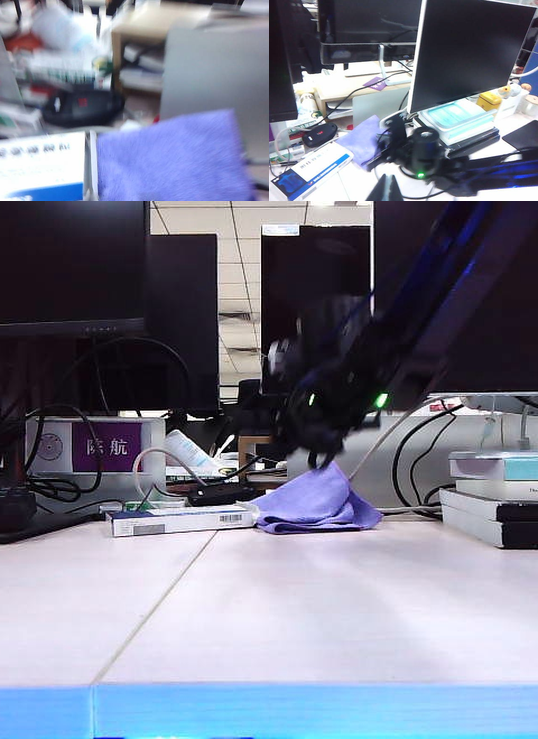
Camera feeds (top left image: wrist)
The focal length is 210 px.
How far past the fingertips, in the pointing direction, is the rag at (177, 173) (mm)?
80 mm.
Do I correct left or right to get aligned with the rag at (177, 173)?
Right.
